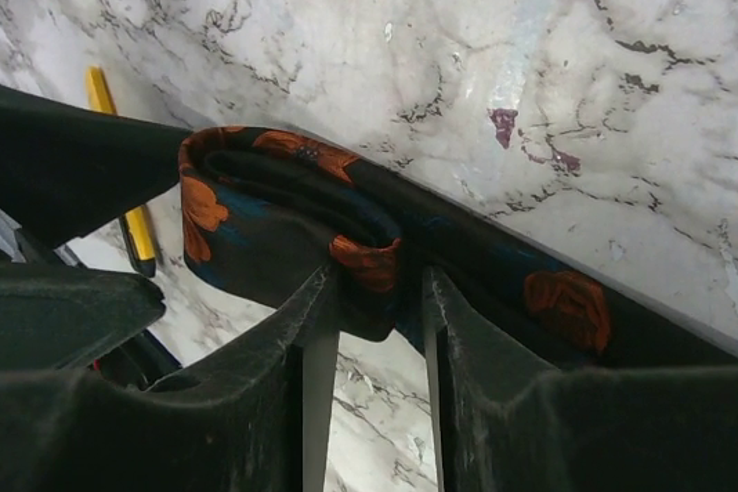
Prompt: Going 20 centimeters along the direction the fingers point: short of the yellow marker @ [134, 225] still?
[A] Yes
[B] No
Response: [B] No

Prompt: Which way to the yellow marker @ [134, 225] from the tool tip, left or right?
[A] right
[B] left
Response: [B] left

